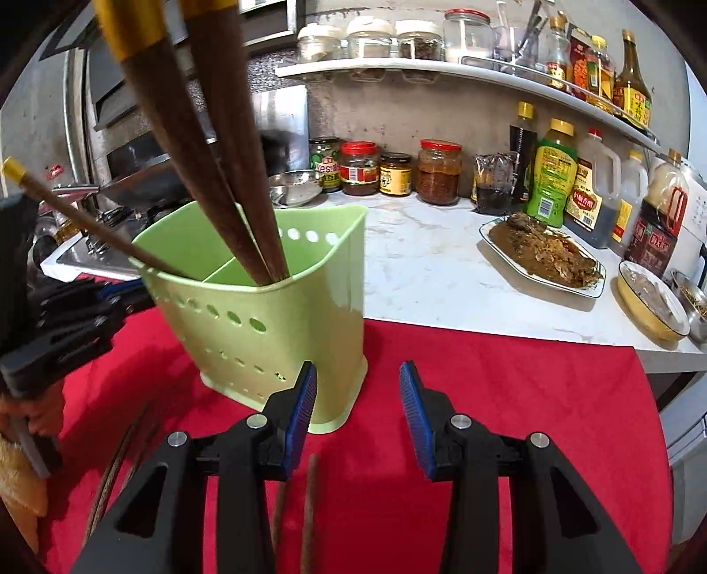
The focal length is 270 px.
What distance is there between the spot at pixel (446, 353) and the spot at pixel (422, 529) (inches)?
5.9 inches
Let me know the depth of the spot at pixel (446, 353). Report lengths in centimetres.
23.1 centimetres
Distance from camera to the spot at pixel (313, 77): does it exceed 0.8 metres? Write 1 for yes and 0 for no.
0
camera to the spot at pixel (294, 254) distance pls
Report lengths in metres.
0.195 metres
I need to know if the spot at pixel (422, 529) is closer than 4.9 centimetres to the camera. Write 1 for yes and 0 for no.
0
